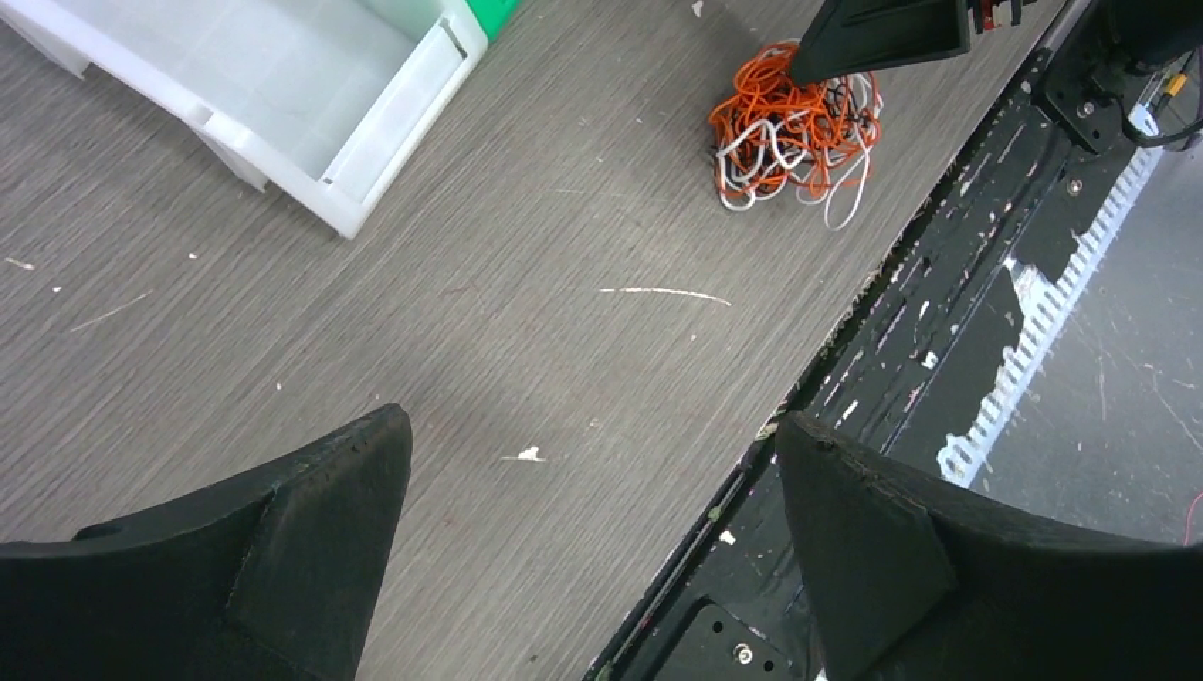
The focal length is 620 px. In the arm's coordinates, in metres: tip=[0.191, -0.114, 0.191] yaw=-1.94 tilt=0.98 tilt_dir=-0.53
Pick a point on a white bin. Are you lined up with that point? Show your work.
White bin: pixel (311, 85)
Where the gripper would land, going straight down: (513, 407)
Offset right in the image ≈ -0.105 m
Offset up in the image ≈ 0.160 m
Image right, in the arm's axes = (cos(yaw), sin(yaw)) = (cos(-1.94), sin(-1.94)) = (-0.361, -0.933)
Image up, in the arm's axes = (-sin(yaw), cos(yaw)) = (0.933, -0.361)
Move = offset right · image right + offset up · image up = -0.105 · (-0.361, -0.933) + 0.160 · (0.933, -0.361) = (0.187, 0.040) m
Target = tip + move = (0.191, -0.114) + (0.187, 0.040) = (0.378, -0.074) m
Length of the move = √(0.187² + 0.040²) = 0.191 m
Lined up (within 0.02 m)? 0.191 ≥ 0.02, so no
